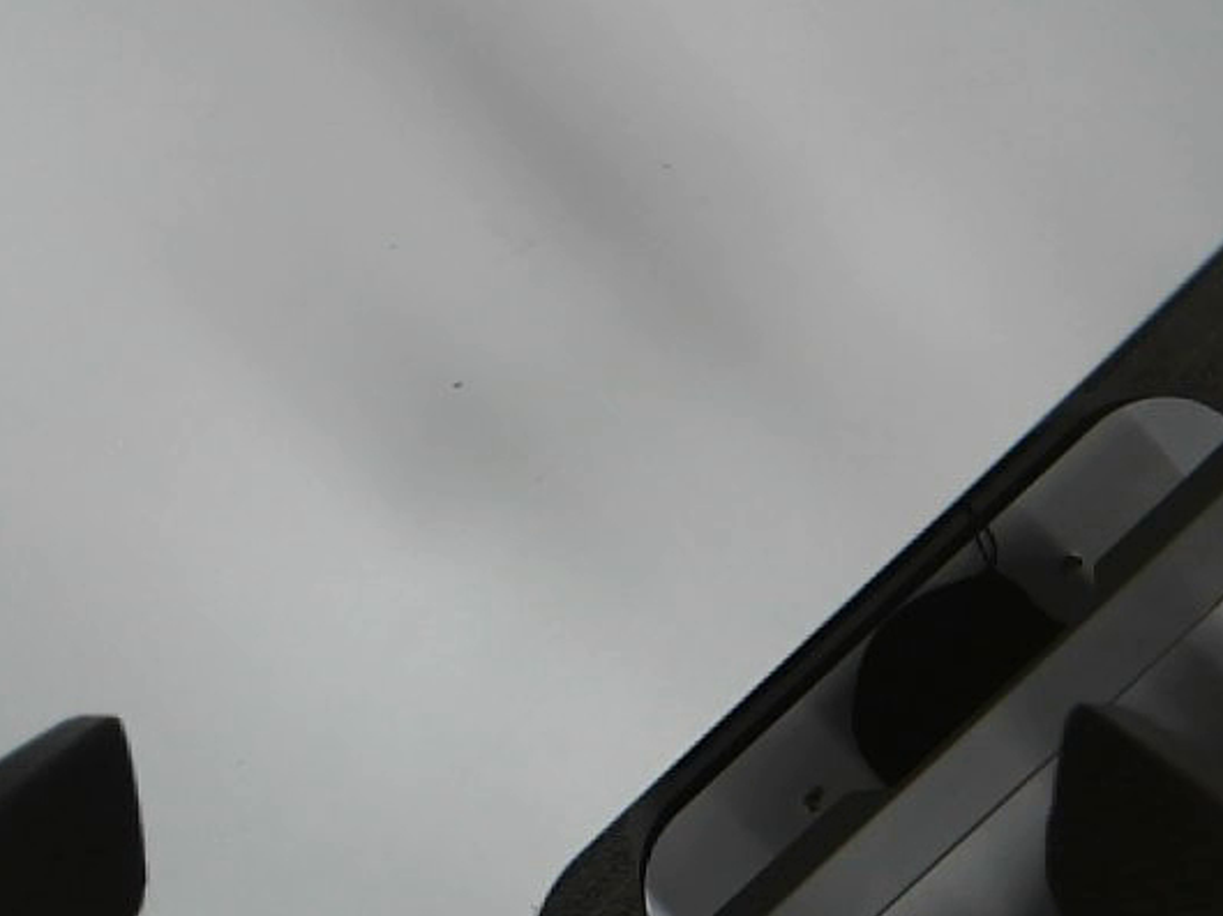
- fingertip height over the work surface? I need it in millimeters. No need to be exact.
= 213
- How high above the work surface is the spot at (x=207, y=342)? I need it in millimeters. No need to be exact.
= 0
